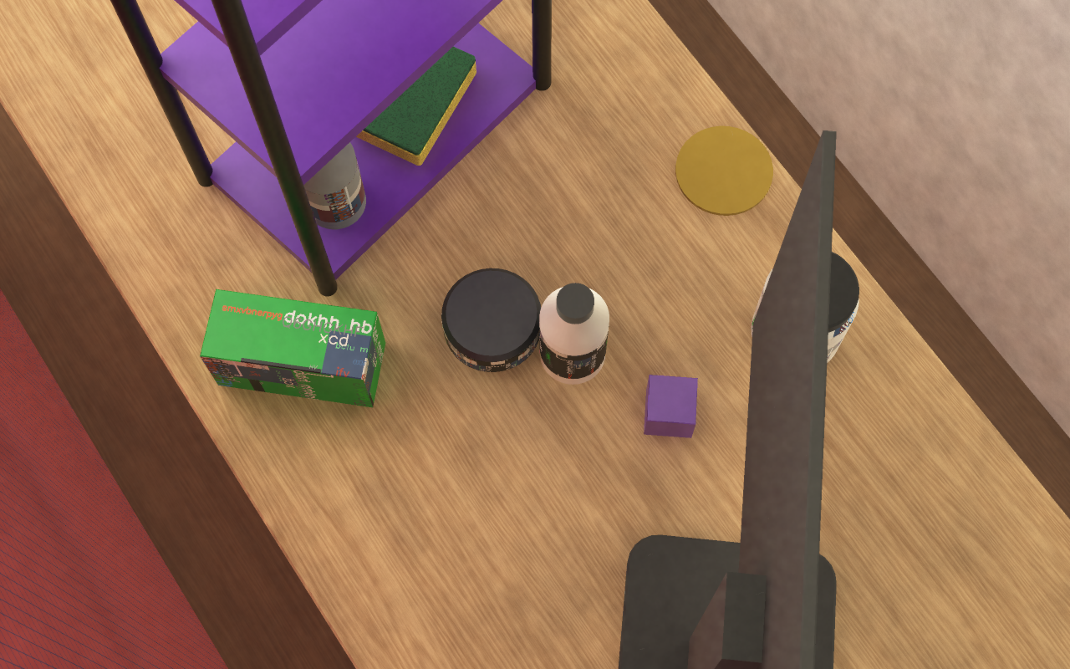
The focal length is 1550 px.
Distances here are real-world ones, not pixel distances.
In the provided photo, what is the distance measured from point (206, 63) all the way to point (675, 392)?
0.46m

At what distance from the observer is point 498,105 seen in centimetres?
139.6

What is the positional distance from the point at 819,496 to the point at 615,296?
523 mm

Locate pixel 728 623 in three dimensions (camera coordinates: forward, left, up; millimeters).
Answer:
(971, -122, -181)

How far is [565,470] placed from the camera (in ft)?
4.25

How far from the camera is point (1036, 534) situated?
1.27 m

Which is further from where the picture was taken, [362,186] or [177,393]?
[177,393]

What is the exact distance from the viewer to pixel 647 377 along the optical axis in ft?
4.34

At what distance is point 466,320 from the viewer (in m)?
1.30

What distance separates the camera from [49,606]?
101.5 centimetres

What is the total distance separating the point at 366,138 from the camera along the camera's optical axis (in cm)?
137.5

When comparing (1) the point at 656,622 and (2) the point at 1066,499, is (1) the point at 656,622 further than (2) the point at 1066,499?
No

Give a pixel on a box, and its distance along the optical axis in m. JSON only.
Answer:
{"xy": [293, 348], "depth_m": 1.251}

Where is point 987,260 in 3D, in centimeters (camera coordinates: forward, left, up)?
(187.1, -54.8, 9.0)

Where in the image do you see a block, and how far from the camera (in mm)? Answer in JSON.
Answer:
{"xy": [670, 405], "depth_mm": 1271}

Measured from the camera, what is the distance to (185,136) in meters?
1.30

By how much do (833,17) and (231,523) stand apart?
3.151 ft

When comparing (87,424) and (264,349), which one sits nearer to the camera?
(264,349)

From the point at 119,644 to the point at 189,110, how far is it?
0.50m
